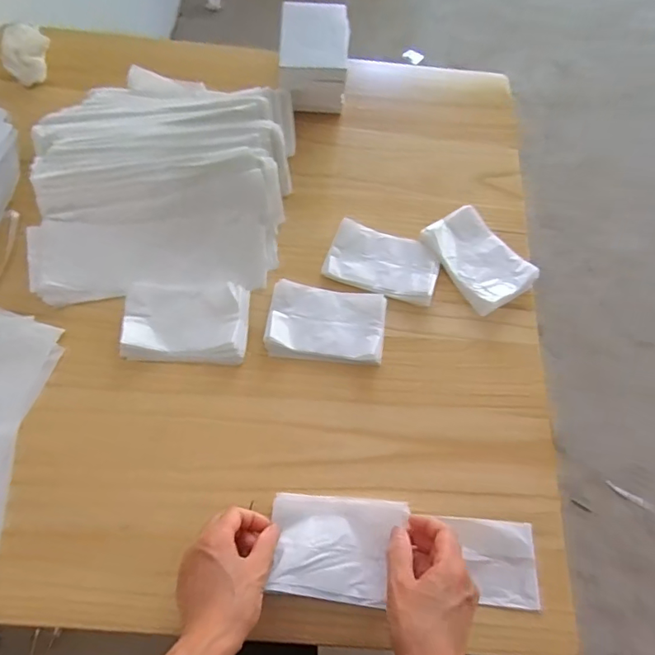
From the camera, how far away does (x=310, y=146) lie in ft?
2.21

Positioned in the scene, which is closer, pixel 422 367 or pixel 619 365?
pixel 422 367

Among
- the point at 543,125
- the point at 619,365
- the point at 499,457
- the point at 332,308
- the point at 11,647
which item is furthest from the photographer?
the point at 543,125

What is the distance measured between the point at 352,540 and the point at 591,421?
3.101 ft

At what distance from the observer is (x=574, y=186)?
1364 mm

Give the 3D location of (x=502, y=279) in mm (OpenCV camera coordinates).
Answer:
(206, -57, 591)

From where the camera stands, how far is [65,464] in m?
0.49

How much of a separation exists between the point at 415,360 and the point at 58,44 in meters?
0.62

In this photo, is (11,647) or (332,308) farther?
(11,647)

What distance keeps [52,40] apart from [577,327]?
1.22 meters

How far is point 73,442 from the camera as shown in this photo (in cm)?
50.1

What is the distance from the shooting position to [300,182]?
0.65 metres

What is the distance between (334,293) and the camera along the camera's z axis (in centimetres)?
58.1

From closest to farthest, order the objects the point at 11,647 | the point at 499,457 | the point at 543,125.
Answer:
the point at 499,457 < the point at 11,647 < the point at 543,125

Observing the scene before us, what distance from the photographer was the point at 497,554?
0.48 meters

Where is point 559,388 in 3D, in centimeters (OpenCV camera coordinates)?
(58.3, 15.2, 126.2)

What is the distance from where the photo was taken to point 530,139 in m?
1.42

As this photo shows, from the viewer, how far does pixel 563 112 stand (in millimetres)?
1415

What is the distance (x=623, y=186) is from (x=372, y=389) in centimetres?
114.5

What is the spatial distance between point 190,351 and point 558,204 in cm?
119.4

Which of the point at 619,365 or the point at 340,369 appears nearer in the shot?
the point at 340,369

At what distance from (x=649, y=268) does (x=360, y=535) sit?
1.05m

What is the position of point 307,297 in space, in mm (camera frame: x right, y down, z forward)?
(-23, -35, 576)
